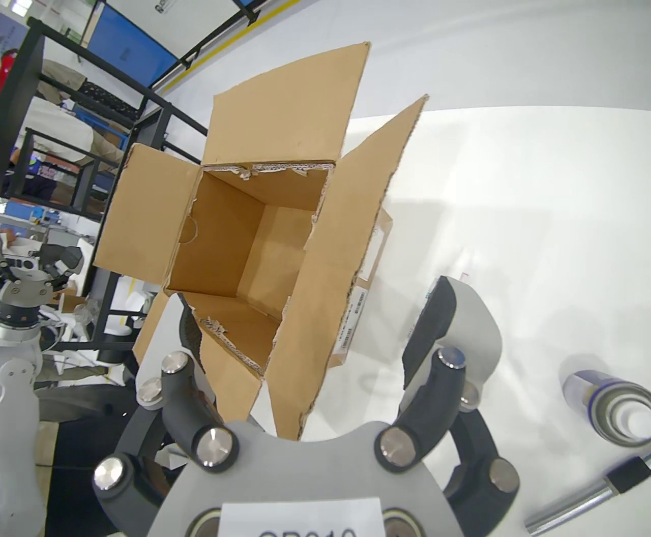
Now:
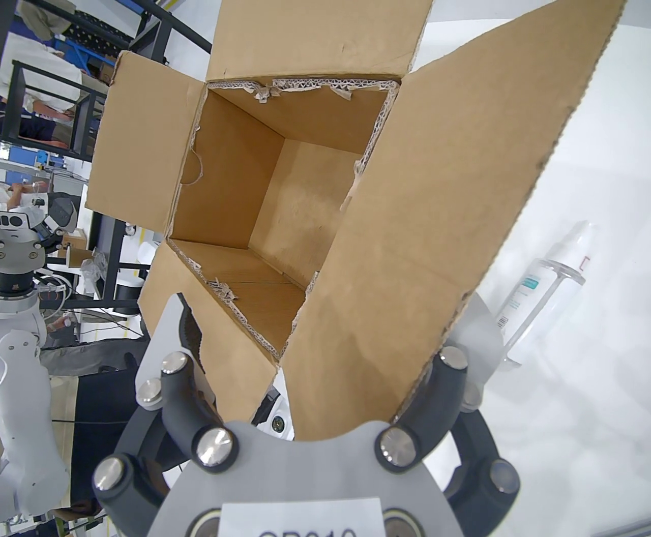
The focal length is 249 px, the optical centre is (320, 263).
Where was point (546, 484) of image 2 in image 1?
hidden
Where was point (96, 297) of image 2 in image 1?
[85, 339]
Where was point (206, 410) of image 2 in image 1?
on the gripper
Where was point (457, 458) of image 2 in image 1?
hidden
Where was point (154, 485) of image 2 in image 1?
on the gripper
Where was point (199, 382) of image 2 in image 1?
on the gripper
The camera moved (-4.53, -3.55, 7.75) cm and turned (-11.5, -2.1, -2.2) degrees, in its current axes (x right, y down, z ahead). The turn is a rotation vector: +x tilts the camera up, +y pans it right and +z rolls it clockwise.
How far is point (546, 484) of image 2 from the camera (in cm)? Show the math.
Match in image 1: hidden, so can't triangulate
Depth by eye ~ 21.0 cm
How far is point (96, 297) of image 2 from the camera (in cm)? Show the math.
Match in image 1: (85, 339)
Lens distortion: too large to triangulate
Depth by eye ~ 61.6 cm
